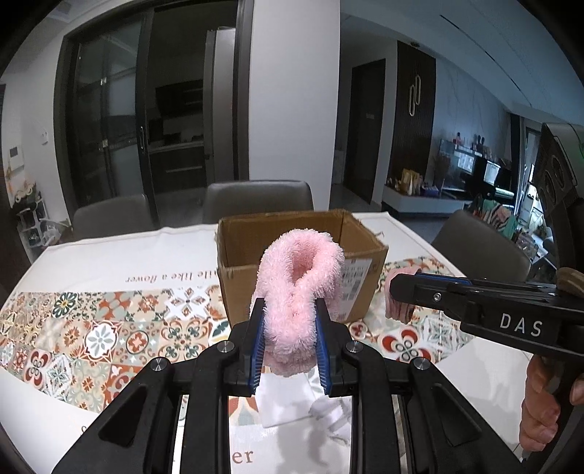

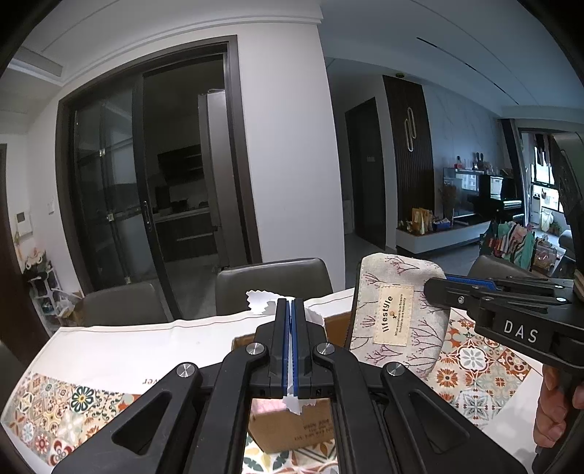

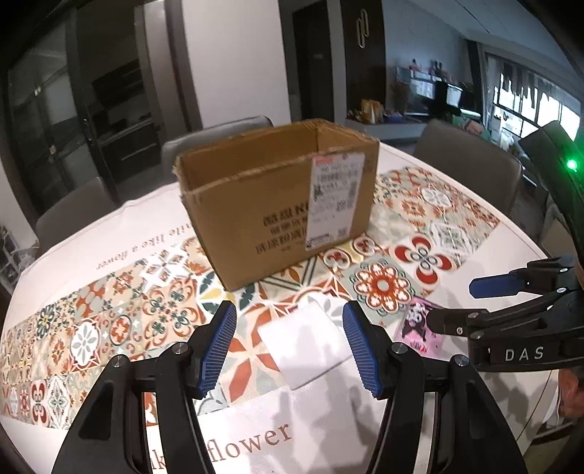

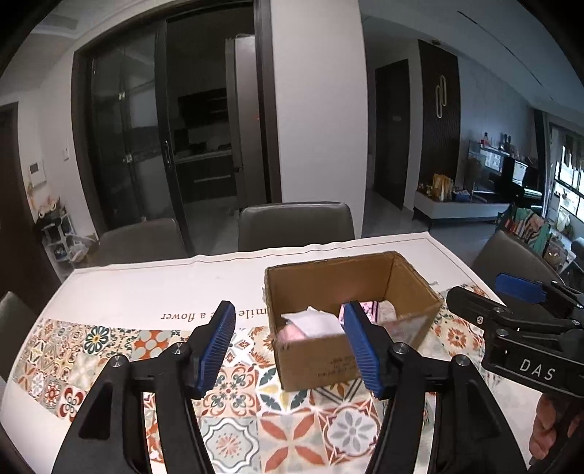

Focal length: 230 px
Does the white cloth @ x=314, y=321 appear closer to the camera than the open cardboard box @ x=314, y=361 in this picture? no
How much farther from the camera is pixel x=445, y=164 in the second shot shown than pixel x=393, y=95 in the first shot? 39.8 centimetres
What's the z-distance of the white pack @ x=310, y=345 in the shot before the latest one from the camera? approx. 22.3 centimetres
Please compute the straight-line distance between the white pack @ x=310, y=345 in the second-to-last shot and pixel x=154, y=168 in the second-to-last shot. approx. 343.8 centimetres
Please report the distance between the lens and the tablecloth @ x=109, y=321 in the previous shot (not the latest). approx. 25.4 centimetres
